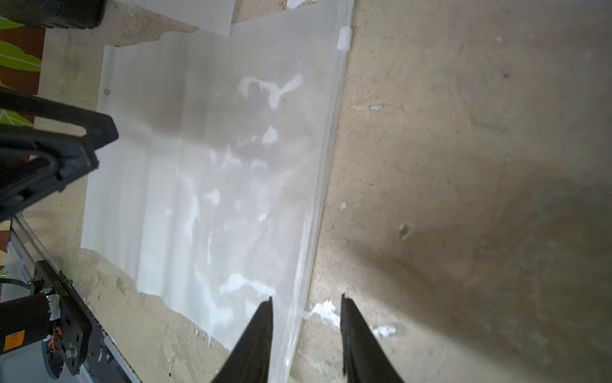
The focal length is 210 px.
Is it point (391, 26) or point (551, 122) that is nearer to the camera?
point (551, 122)

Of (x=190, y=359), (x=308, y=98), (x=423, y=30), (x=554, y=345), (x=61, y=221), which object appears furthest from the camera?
(x=61, y=221)

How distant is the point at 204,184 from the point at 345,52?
0.152 metres

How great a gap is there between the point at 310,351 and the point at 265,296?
47mm

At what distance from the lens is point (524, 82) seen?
0.101 m

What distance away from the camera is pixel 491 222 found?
0.105 m

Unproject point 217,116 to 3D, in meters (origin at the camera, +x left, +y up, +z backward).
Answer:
(0.077, 0.061, -0.190)

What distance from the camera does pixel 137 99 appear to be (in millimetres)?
251

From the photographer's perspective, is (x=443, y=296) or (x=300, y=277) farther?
(x=300, y=277)

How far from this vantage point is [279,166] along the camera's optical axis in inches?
6.32

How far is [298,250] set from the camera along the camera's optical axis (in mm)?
152

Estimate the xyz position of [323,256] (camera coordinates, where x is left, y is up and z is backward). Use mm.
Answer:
(-13, -41, -144)

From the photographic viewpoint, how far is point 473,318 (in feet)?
0.354

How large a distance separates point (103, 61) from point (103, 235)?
0.715ft

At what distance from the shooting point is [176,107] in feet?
0.713

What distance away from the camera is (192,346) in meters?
0.202

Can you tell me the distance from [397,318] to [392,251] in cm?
3.5

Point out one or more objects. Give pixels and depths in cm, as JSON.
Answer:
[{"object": "zipper", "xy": [326, 165], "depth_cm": 14.4}, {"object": "zip-top bag", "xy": [215, 165], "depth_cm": 19.1}]
